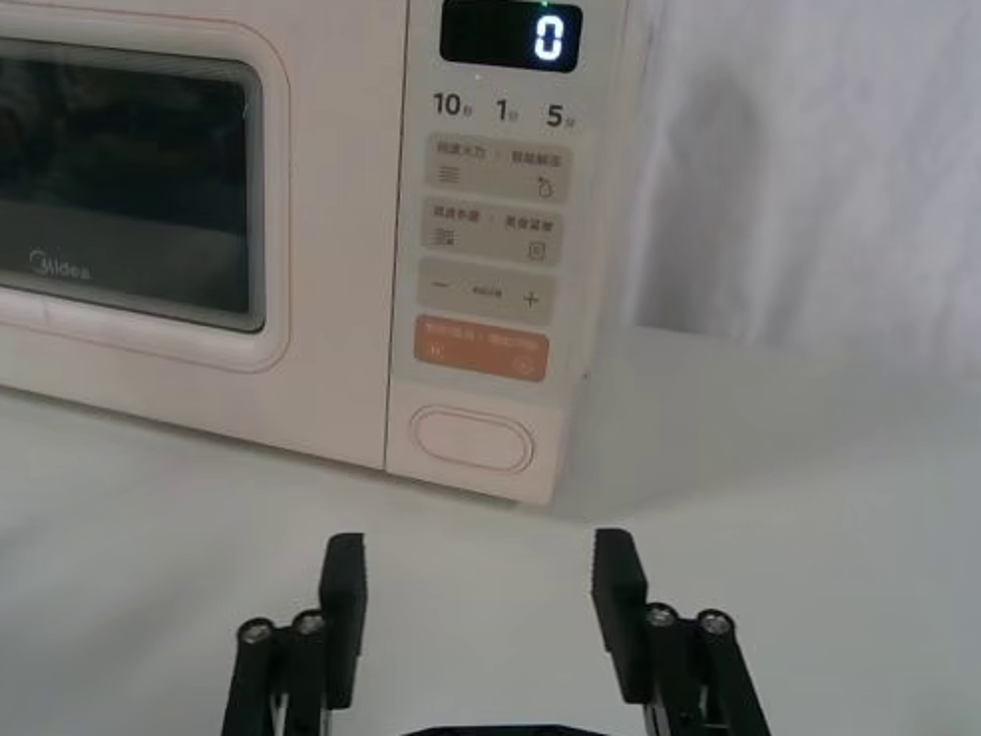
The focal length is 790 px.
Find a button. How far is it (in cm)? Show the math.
Pixel: (476, 438)
Edges: (409, 427), (535, 450)
Apparent size = sqrt((535 - 409)^2 + (450 - 427)^2) = 128 px
Actual size: about 5.9 cm
Distance from the camera = focal length * actual size / apparent size = 790 * 5.9 / 128 = 36.4 cm
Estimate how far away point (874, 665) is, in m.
0.31
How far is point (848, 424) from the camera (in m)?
0.48
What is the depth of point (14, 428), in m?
0.41
